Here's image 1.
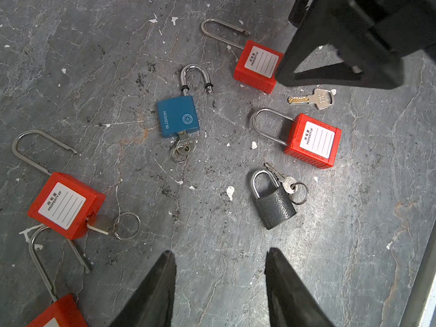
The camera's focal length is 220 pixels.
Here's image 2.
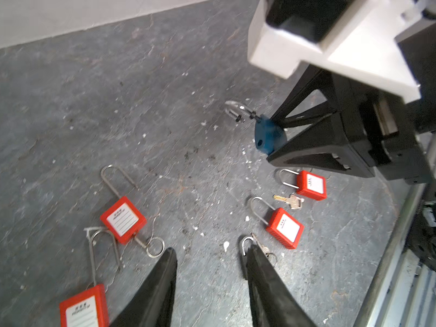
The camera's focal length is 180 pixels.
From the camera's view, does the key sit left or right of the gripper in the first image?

right

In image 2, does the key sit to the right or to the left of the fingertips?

right

